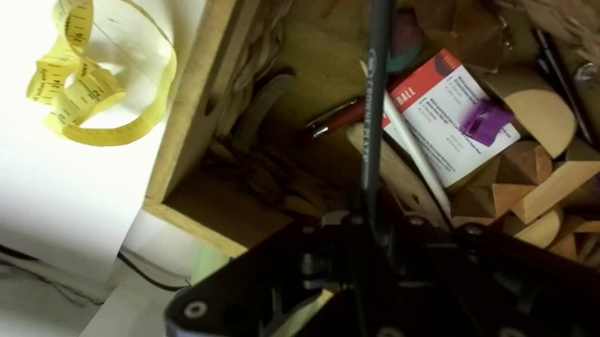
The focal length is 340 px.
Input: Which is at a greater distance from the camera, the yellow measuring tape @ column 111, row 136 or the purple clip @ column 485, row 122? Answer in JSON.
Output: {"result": "yellow measuring tape"}
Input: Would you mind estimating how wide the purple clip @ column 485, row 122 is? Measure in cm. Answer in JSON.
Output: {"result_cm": 2.2}
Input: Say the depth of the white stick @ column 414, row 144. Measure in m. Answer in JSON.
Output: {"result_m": 0.240}
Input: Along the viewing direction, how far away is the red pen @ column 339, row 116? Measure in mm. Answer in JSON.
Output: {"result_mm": 245}
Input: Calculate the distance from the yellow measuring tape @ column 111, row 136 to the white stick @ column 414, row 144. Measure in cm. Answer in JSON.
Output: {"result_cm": 22.2}
